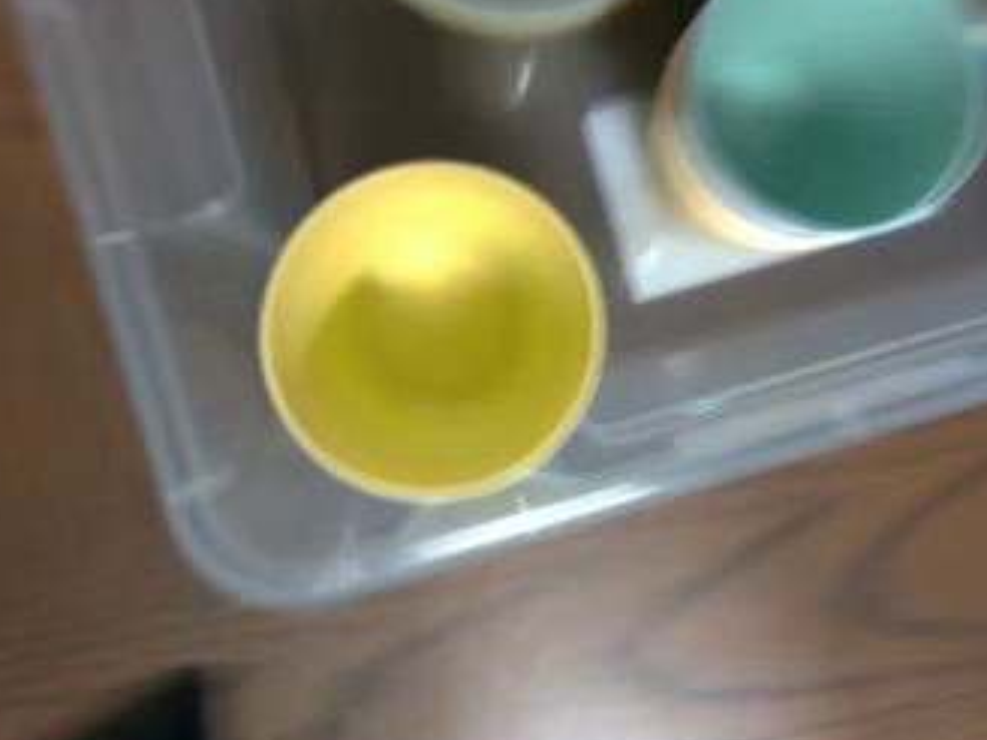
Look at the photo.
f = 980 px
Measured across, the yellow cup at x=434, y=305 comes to 2.9 in.
